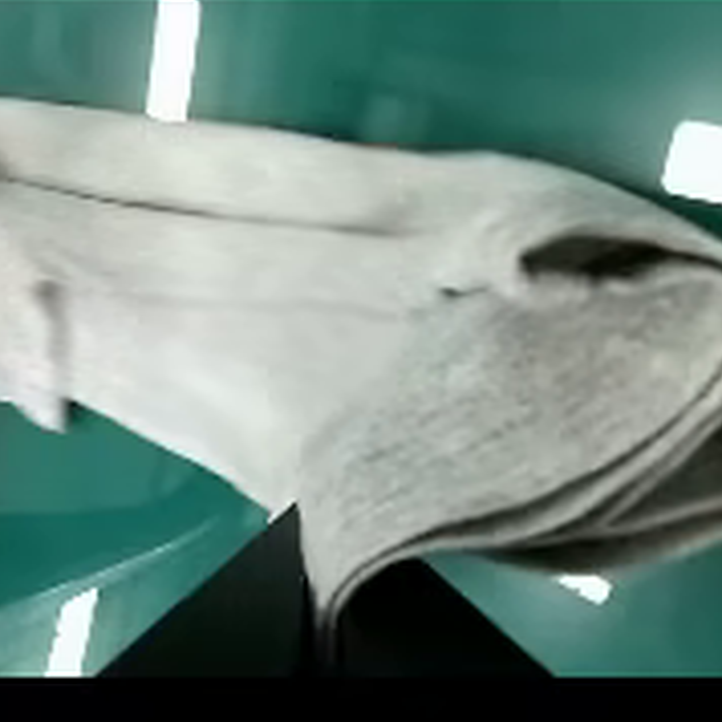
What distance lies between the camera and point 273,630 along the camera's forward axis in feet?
0.376

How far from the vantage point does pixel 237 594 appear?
4.85 inches

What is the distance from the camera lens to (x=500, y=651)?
11.4 cm

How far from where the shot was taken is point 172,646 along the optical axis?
0.107 meters

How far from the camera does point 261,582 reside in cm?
12.8
